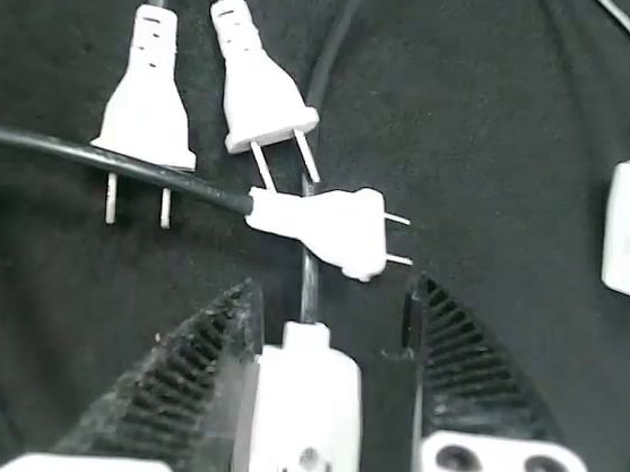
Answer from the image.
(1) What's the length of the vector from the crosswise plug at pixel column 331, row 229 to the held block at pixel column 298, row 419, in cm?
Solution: 4.9
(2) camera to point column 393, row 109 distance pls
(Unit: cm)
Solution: 16.0
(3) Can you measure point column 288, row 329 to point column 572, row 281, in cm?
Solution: 11.7
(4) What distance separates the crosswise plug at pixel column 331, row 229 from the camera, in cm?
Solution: 13.7
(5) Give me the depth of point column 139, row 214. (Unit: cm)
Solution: 13.1
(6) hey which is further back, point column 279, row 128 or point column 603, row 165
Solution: point column 603, row 165
